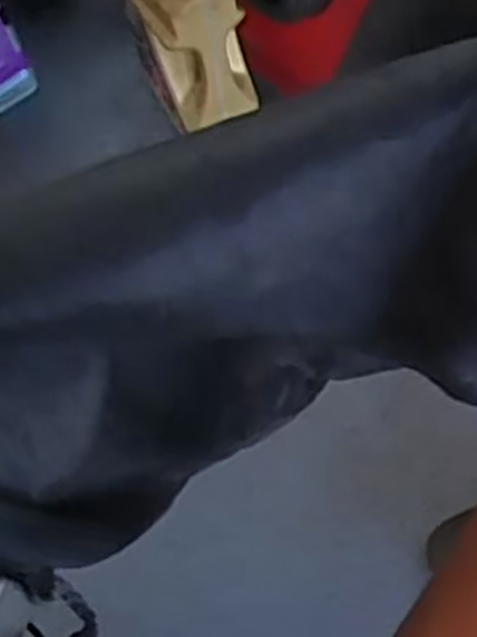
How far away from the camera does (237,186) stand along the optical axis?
245mm

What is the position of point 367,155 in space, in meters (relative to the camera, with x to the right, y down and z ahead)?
(0.036, -0.045, 0.250)

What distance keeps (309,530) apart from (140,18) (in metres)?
0.662

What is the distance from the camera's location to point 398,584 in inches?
41.82

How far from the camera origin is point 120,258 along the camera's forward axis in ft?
0.774

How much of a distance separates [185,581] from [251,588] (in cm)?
7.9

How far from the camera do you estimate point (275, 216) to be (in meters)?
0.248

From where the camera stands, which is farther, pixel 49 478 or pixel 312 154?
pixel 49 478

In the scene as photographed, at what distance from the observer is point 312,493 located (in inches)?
42.60

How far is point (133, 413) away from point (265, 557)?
2.563ft

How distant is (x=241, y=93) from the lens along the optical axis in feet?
4.051

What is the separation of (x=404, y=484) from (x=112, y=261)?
35.37 inches

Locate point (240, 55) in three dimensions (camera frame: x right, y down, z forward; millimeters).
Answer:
(5, -346, 1213)

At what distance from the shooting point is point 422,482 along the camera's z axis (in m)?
1.071

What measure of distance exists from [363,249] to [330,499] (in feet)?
2.810

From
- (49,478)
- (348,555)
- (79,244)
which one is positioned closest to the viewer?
(79,244)

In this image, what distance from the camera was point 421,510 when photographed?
1.070m

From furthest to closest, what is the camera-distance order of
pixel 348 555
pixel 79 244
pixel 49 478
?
pixel 348 555
pixel 49 478
pixel 79 244

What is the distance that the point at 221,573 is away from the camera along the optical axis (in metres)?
1.062

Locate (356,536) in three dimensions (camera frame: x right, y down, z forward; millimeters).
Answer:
(145, 268, 1075)

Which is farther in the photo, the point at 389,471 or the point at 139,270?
the point at 389,471

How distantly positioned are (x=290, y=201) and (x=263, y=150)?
1.6cm

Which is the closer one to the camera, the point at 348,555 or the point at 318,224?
the point at 318,224
